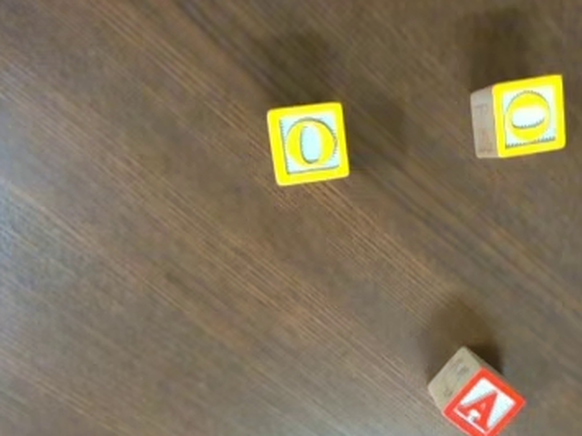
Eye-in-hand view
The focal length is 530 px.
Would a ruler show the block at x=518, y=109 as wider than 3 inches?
no

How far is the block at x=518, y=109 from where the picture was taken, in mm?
Close to 221 millimetres.

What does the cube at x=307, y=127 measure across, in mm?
It's about 31 millimetres across.

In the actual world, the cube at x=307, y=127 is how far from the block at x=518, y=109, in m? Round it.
I get 0.09 metres.

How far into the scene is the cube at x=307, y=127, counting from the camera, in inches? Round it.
The depth is 8 inches.

